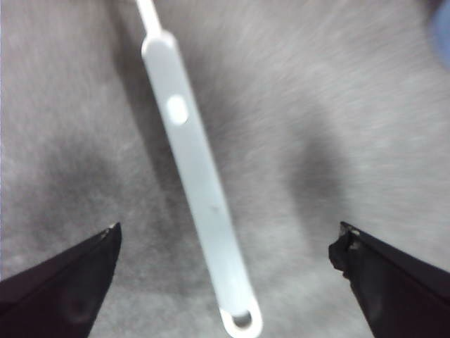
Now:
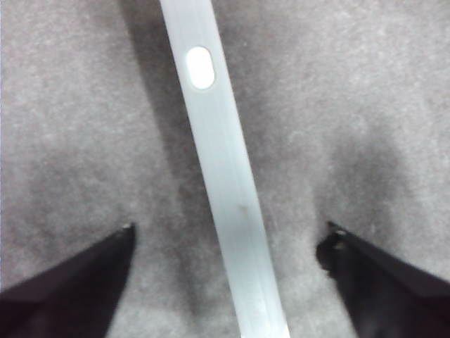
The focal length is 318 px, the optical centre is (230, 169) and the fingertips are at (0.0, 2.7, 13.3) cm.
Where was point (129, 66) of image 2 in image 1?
[124, 110]
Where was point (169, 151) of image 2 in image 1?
[158, 170]
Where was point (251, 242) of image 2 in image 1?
[223, 234]
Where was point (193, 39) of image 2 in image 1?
[171, 90]
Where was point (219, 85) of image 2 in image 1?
[192, 121]
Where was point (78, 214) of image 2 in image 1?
[88, 222]
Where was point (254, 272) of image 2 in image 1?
[226, 256]
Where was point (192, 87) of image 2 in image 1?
[172, 124]
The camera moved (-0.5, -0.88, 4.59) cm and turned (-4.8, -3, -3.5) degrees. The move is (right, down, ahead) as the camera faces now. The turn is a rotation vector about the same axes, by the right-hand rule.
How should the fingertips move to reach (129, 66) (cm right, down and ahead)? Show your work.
In image 1: (124, 110)
Lens distortion: small
Without the rotation = (124, 110) rotated by (4.8, 3, 3.5) degrees = (145, 77)
Disparity in x = 145 - 129 = 16 px
Pixels from centre = 145 - 230 = -85 px
Depth = (focal length × move right - pixels from centre × move ahead) / disparity = (318 × (-0.5) - (-85) × 4.59) / 16 = (-159 - (-390.15)) / 16 = 231.15 / 16 = 14.4 cm
Right of the camera = (x - centre x) × depth / focal length = (129 - 230) × 14.4 / 318 = -4.6 cm
Down from the camera = (y - centre y) × depth / focal length = (66 - 169) × 14.4 / 318 = -4.7 cm
Offset = (right, down, depth) - fingertips = (-4.6, -4.7, 14.4) - (0.0, 2.7, 13.3) = (-4.6, -7.4, 1.1) cm
If I closed now, would that point be between the fingertips? no
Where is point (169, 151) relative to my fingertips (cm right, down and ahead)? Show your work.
In image 1: (158, 170)
Lens distortion: small
Without the rotation = (158, 170) rotated by (4.8, 3, 3.5) degrees = (176, 140)
Disparity in y = 140 - 151 = -11 px
Pixels from centre = 140 - 169 = -29 px
Depth = (focal length × move down - pixels from centre × move ahead) / disparity = (318 × (-0.88) - (-29) × 4.59) / (-11) = (-279.84 - (-133.11)) / (-11) = -146.73 / (-11) = 13.3 cm
Right of the camera = (x - centre x) × depth / focal length = (169 - 230) × 13.3 / 318 = -2.6 cm
Down from the camera = (y - centre y) × depth / focal length = (151 - 169) × 13.3 / 318 = -0.8 cm
Offset = (right, down, depth) - fingertips = (-2.6, -0.8, 13.3) - (0.0, 2.7, 13.3) = (-2.6, -3.5, 0.0) cm
If I closed now, would that point be between the fingertips? no
